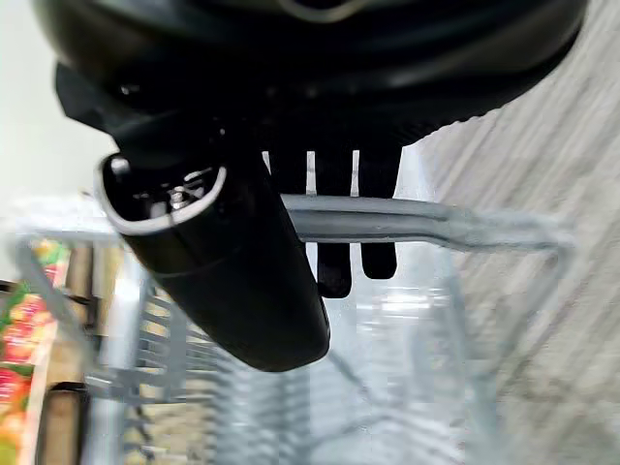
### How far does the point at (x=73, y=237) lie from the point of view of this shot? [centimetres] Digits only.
14

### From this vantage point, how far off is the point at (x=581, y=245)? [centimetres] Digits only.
54

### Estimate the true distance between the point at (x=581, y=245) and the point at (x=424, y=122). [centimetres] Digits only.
69

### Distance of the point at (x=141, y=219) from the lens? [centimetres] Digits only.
5

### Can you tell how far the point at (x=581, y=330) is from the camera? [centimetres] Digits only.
51

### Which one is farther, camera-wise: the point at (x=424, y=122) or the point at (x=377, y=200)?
point at (x=377, y=200)

